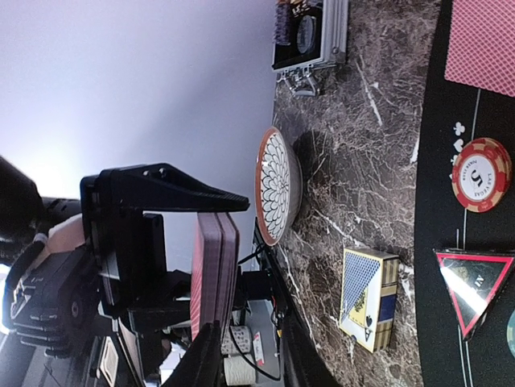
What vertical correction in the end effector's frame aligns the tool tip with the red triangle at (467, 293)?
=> down by 22 millimetres
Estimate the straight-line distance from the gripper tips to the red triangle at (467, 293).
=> ~138 millimetres
